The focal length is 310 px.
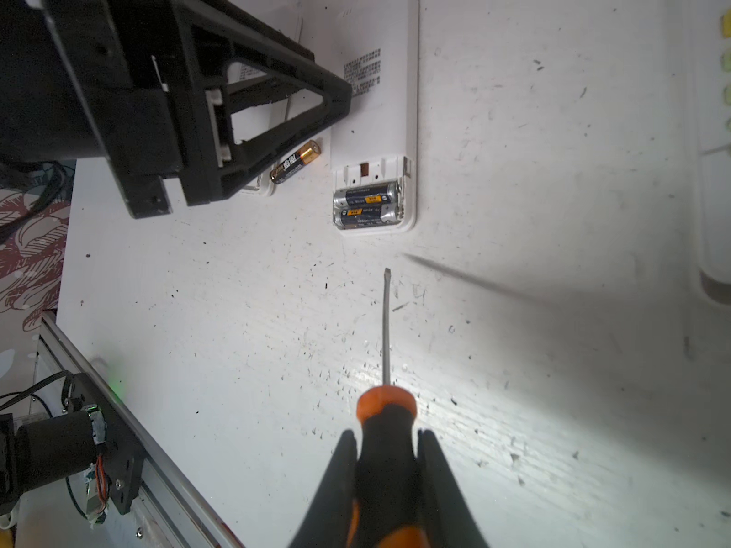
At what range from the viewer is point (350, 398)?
193mm

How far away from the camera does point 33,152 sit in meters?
0.118

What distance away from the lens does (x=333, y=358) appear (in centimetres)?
20.1

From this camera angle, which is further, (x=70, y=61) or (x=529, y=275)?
(x=529, y=275)

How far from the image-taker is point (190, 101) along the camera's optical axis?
111 millimetres

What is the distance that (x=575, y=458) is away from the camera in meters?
0.124

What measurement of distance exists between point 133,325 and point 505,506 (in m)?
0.406

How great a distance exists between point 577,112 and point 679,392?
0.110 m

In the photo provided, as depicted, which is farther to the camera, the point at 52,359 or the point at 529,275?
the point at 52,359

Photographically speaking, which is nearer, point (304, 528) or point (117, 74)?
point (304, 528)

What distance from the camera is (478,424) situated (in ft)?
0.483

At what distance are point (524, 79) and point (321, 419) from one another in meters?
0.214

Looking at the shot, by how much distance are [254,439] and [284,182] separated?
184 mm

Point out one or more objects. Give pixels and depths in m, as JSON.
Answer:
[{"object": "remote", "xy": [392, 119], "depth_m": 0.160}, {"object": "screwdriver", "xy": [385, 327], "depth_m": 0.162}]

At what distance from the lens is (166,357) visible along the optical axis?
328mm

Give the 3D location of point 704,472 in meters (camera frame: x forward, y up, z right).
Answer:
(0.101, -0.066, 0.121)

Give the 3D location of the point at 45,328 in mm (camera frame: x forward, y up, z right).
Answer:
(566, -85, -538)

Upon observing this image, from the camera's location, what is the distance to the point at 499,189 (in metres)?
0.143
